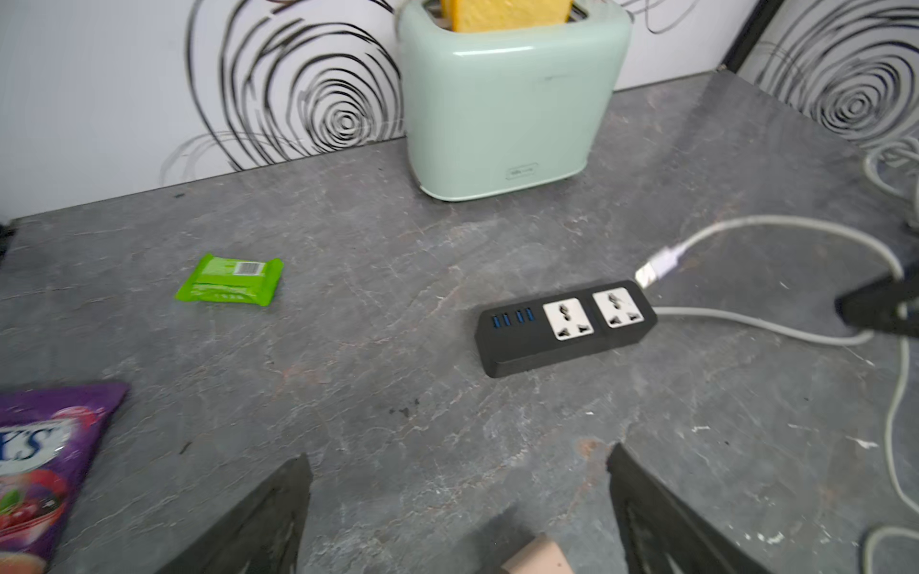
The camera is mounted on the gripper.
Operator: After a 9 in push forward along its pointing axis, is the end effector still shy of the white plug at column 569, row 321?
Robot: No.
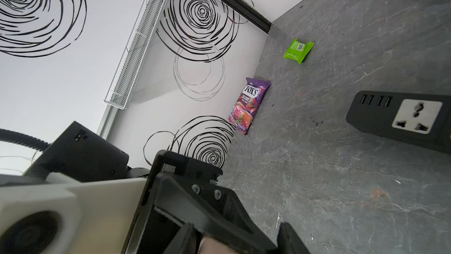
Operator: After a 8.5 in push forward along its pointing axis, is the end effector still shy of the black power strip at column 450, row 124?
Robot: No.
